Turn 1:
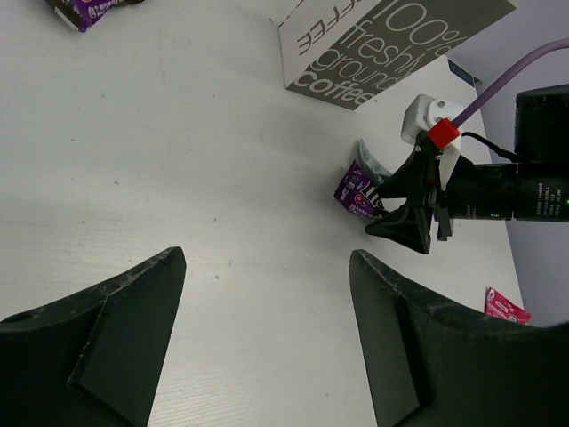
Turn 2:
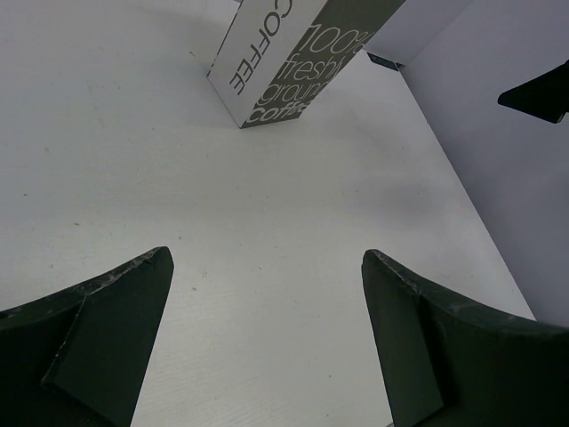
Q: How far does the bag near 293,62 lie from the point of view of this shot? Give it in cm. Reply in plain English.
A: The distance from the camera to the bag near 293,62 is 40.7 centimetres.
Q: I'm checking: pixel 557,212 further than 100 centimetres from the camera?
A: no
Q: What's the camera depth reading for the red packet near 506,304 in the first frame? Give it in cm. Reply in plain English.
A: The z-distance from the camera to the red packet near 506,304 in the first frame is 61.4 centimetres.
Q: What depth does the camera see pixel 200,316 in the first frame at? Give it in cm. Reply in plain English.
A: The camera's distance to pixel 200,316 in the first frame comes out to 30.6 centimetres.
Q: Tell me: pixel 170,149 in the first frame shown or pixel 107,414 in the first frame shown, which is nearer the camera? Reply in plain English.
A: Between pixel 170,149 in the first frame shown and pixel 107,414 in the first frame shown, the one closer to the camera is pixel 107,414 in the first frame shown.
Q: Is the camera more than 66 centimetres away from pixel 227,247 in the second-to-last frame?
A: no
